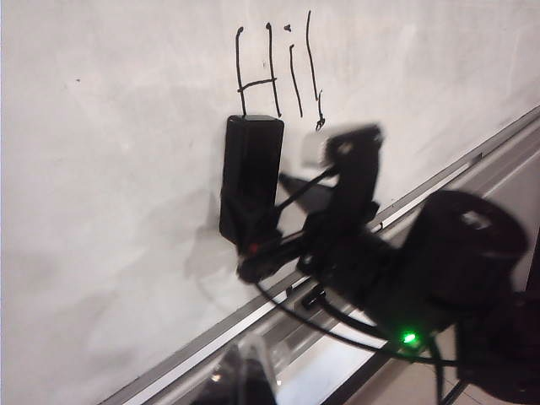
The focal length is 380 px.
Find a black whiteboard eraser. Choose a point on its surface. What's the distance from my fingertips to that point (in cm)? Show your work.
Where the fingertips would meet: at (239, 357), depth ≈ 9.5 cm
Black whiteboard eraser: at (254, 137), depth ≈ 34.0 cm
Ahead = object depth - fingertip depth = 34.0 - 9.5 = 24.5 cm
Right of the fingertips ≈ -1.1 cm
Down from the fingertips ≈ -9.7 cm
Total distance = √(ahead² + right² + down²) = √(24.5² + (-1.1)² + (-9.7)²) = 26.4 cm
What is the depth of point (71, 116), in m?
0.27
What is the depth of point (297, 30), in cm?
36.2
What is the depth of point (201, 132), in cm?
33.6
